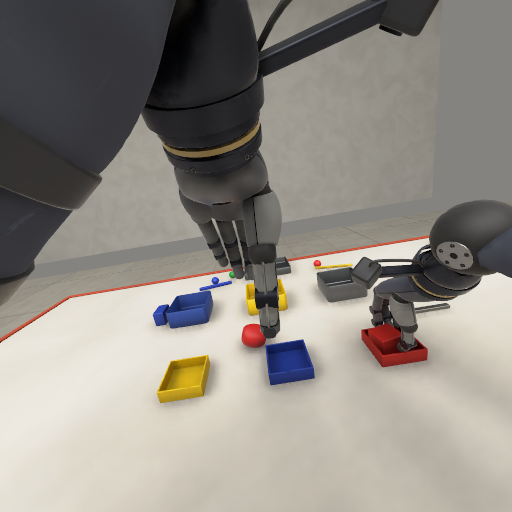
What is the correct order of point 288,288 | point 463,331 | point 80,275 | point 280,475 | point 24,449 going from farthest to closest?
point 80,275
point 288,288
point 463,331
point 24,449
point 280,475

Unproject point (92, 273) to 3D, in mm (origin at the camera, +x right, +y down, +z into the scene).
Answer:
(-3058, 327, 4409)

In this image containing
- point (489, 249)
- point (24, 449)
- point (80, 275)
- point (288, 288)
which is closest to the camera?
point (489, 249)

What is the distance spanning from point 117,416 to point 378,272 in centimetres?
43.5

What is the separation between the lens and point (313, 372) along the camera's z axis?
372 mm

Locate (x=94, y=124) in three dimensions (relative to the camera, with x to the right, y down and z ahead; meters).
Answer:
(-0.050, -0.040, 0.073)

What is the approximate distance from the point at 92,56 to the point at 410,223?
16.010 feet

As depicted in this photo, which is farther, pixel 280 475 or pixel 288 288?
pixel 288 288

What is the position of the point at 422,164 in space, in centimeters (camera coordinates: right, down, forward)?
(418.6, -230.0, 592.6)

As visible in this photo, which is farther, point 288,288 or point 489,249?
point 288,288

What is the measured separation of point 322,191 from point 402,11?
6.34 m

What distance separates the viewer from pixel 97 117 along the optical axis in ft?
0.24

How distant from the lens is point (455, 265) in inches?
8.94

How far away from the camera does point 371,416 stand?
1.001 ft

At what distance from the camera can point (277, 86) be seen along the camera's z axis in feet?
17.48

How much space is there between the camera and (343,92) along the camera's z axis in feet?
17.75

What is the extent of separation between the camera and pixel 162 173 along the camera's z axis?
5.77 meters

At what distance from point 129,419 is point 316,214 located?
624.6 centimetres

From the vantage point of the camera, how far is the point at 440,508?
216mm

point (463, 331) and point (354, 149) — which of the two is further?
point (354, 149)

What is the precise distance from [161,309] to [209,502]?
1.436 ft

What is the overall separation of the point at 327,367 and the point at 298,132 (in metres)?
6.15

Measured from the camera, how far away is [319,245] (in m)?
3.73
